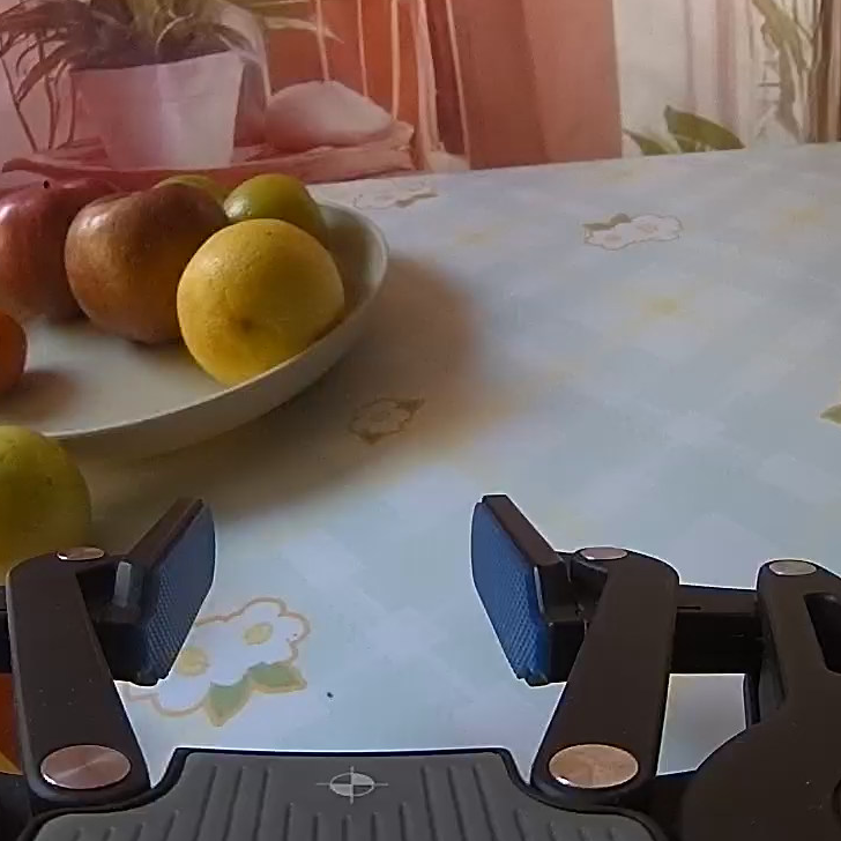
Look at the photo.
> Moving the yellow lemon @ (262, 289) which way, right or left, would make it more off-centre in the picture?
left
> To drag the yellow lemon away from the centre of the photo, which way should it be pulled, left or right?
left
